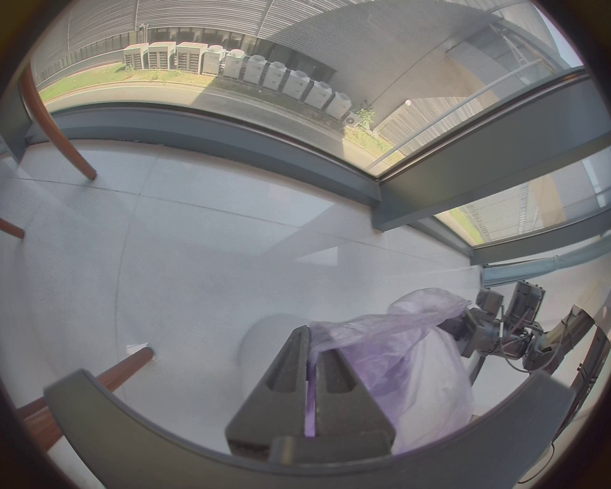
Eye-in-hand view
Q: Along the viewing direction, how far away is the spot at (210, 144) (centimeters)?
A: About 30 cm.
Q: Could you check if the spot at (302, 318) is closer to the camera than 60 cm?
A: Yes.
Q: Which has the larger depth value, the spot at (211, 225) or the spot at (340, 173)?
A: The spot at (340, 173).
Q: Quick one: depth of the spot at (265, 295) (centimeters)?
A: About 33 cm.
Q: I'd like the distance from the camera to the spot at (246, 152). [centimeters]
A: About 34 cm.
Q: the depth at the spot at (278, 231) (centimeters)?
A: About 38 cm.
